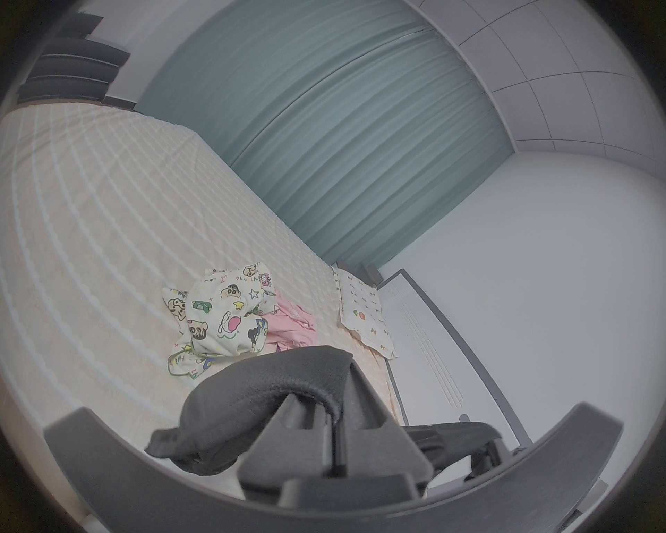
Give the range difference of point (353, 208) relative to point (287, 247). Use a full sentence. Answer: Relative to point (287, 247), point (353, 208) is further back by 0.56 metres.
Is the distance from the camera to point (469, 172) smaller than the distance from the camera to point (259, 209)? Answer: no
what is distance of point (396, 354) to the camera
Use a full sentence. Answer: The estimated depth of point (396, 354) from the camera is 0.98 metres.
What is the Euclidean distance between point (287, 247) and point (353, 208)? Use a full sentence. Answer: The direct distance between point (287, 247) and point (353, 208) works out to 0.84 metres.
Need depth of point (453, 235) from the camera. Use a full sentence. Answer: The camera sees point (453, 235) at a depth of 1.37 metres.
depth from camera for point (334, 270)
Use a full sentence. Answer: Seen from the camera, point (334, 270) lies at a depth of 1.44 metres.
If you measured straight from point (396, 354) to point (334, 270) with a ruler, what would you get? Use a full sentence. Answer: A straight line from point (396, 354) to point (334, 270) would be 0.77 metres long.
